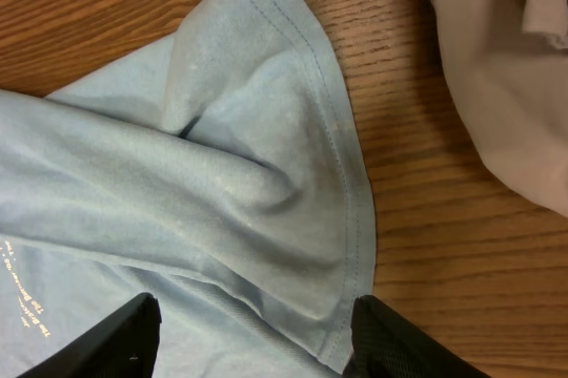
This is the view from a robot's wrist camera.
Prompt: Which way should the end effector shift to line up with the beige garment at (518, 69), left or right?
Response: right

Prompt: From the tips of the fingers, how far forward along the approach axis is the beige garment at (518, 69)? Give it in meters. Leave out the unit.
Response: 0.034

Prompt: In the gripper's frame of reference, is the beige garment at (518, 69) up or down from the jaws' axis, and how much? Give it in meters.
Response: up by 0.061

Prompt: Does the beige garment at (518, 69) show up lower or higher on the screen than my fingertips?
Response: higher

